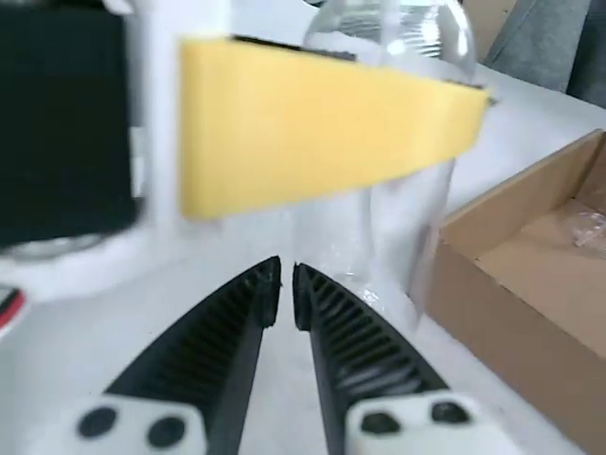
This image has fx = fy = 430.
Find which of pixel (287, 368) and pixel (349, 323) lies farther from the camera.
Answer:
Pixel (287, 368)
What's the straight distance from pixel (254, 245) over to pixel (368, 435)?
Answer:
8.4 inches
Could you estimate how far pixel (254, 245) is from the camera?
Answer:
11.0 inches
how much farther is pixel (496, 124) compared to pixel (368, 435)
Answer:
14.1 inches
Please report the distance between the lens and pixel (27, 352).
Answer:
8.4 inches
